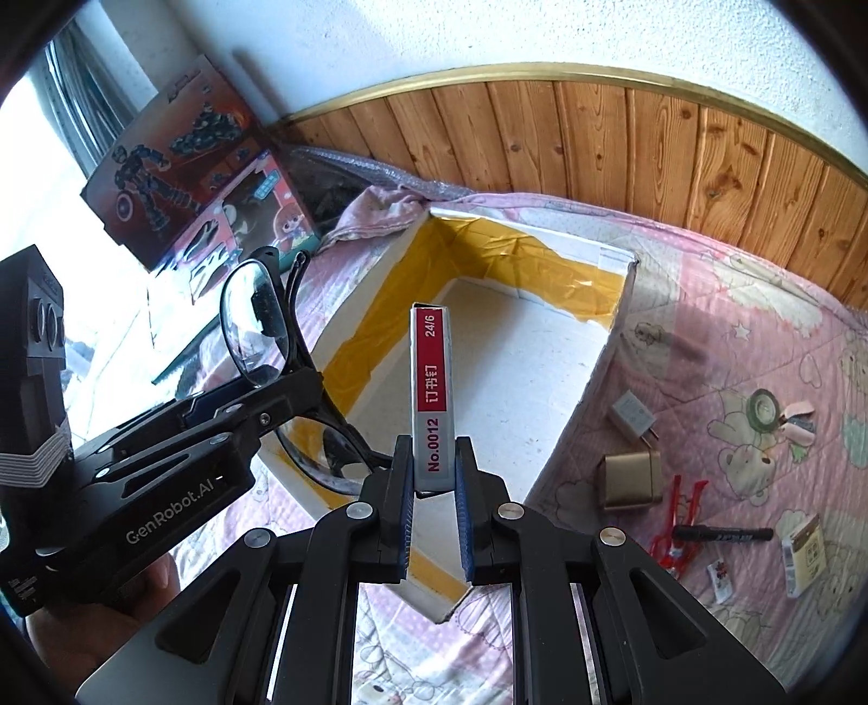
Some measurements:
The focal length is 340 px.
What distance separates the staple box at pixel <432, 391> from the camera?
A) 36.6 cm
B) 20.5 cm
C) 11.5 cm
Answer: C
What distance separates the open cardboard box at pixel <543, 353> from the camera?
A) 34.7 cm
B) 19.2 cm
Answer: A
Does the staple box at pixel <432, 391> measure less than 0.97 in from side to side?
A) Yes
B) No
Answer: A
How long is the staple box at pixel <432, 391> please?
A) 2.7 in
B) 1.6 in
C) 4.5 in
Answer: A
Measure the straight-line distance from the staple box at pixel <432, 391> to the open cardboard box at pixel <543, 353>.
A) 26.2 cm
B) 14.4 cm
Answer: A
